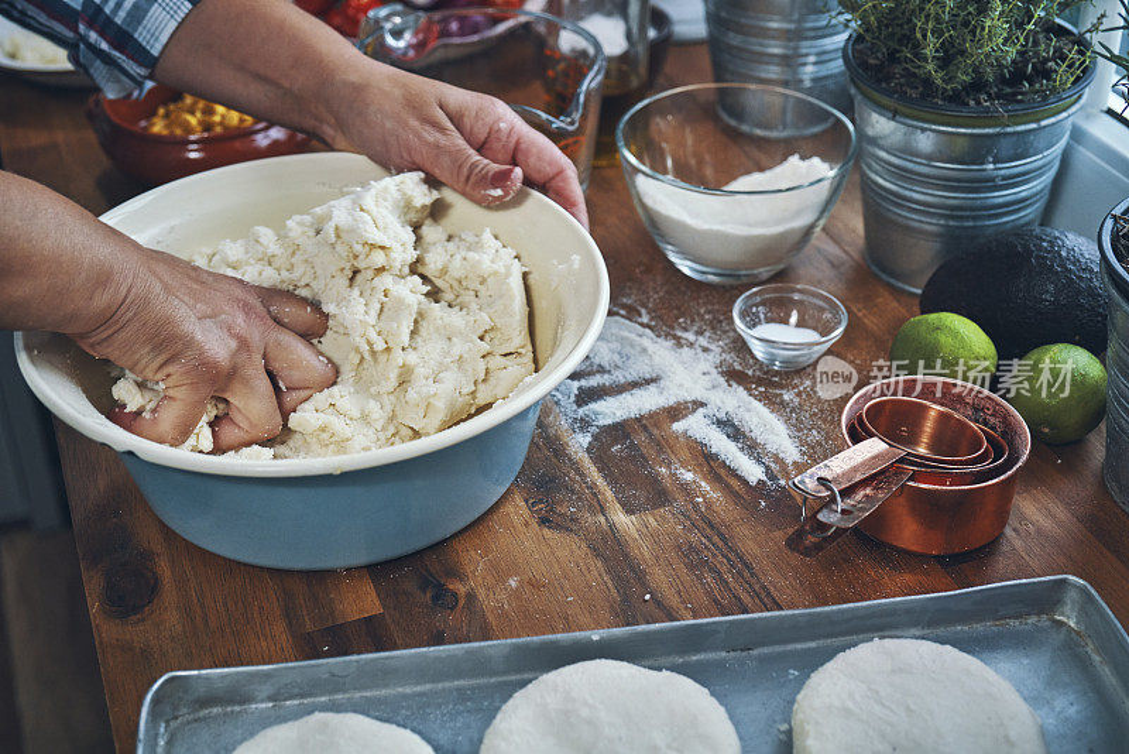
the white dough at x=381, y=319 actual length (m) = 0.23
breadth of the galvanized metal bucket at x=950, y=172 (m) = 0.15
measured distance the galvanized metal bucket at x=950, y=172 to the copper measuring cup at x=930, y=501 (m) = 0.24
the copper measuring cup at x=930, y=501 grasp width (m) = 0.11
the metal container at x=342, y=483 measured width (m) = 0.28
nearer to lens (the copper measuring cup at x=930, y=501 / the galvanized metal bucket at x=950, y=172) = copper measuring cup
